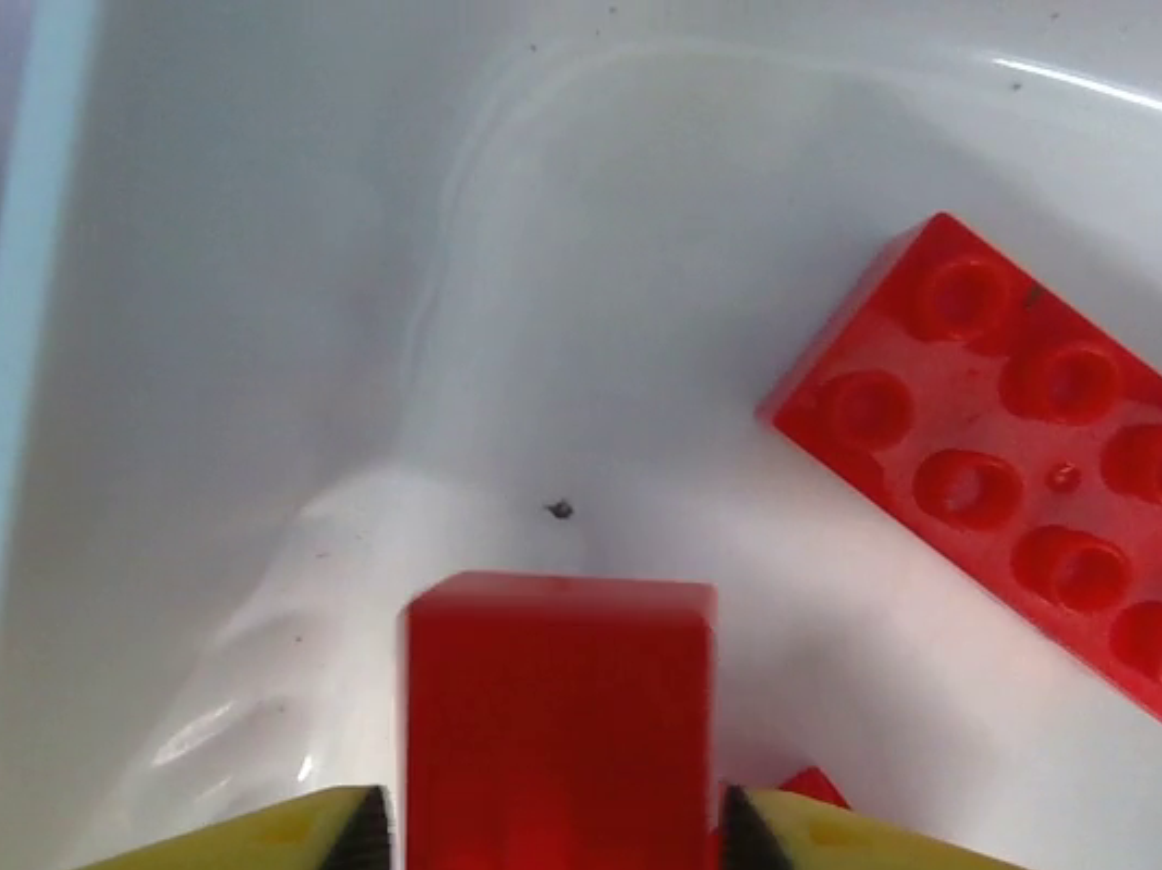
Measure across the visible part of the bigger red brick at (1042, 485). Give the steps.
Actual size ≈ 3.1 cm
Edges: (973, 577), (1139, 359)
Size in pixels = √((1139 − 973)² + (577 − 359)²) = 274 px
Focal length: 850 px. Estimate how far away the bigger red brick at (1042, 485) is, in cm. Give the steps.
Distance from the camera = focal length × actual size / size in pixels = 850 × 3.1 / 274 = 9.6 cm
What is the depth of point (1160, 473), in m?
0.097
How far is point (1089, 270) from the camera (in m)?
0.112
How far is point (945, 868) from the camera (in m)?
0.070
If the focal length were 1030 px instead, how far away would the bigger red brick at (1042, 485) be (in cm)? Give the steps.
Distance from the camera = focal length × actual size / size in pixels = 1030 × 3.1 / 274 = 11.7 cm
